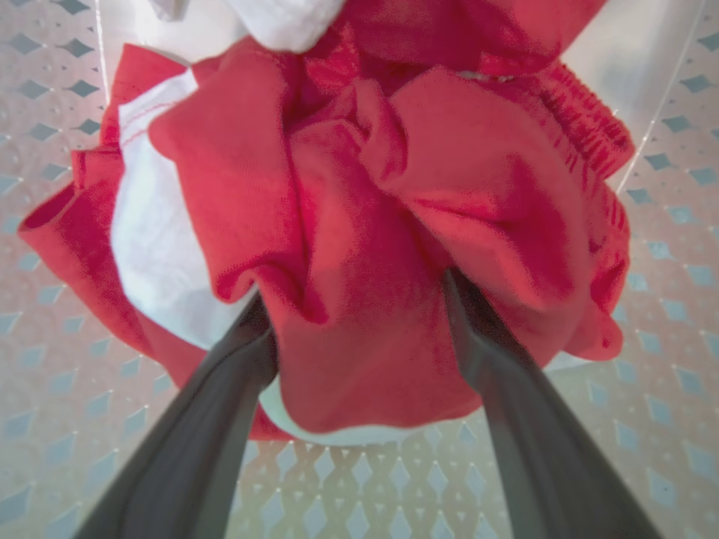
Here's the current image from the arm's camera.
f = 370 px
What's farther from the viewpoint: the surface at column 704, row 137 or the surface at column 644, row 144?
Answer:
The surface at column 644, row 144
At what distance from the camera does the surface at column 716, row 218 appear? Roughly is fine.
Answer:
Approximately 10 cm
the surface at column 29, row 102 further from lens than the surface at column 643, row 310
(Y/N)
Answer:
N
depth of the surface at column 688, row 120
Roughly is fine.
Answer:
Approximately 11 cm
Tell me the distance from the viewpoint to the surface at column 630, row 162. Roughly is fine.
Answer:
Approximately 13 cm
